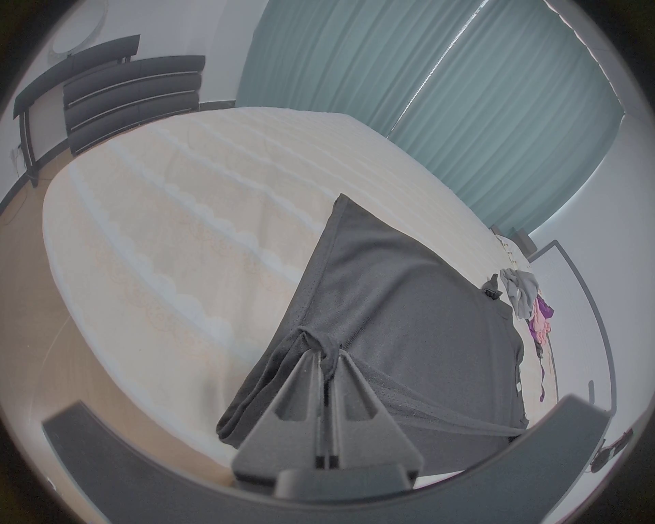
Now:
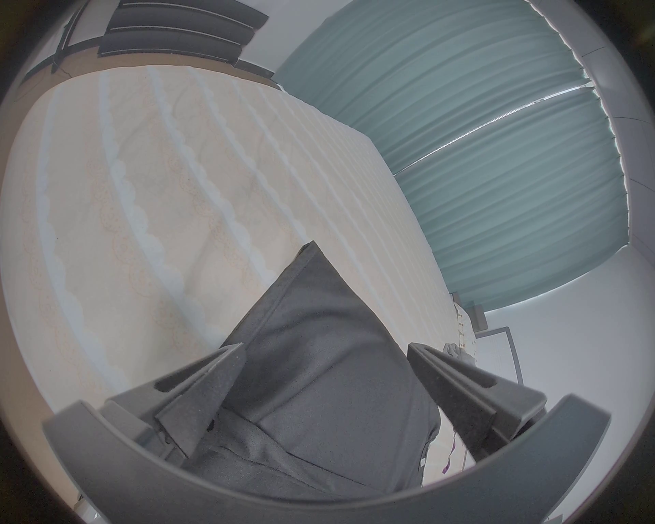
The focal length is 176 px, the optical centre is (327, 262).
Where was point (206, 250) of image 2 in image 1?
[265, 217]
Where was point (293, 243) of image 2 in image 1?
[326, 201]
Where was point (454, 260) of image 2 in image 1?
[479, 194]
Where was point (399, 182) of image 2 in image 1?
[394, 140]
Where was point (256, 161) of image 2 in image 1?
[270, 157]
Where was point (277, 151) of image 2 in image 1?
[281, 146]
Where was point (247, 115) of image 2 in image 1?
[245, 130]
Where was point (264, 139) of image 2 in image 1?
[267, 142]
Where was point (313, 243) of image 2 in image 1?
[342, 194]
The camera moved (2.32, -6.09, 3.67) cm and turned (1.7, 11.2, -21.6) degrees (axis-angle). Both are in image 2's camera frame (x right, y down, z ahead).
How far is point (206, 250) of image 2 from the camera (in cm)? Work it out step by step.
Match in image 1: (265, 217)
Lens distortion: too large to triangulate
Depth by eye ~ 13.2 cm
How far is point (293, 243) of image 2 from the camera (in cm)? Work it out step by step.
Match in image 1: (326, 201)
Lens distortion: small
Corrected for the turn = (326, 201) rotated by (-1.7, -11.2, 21.6) degrees = (314, 204)
Parallax in y = 204 - 243 = -39 px
Pixels from centre = 204 - 262 = -58 px
Depth = (focal length * move down - pixels from centre * move ahead) / parallax = (176 * (-6.09) - (-58) * 3.67) / (-39) = (-1071.84 - (-212.86)) / (-39) = -858.98 / (-39) = 22.0 cm
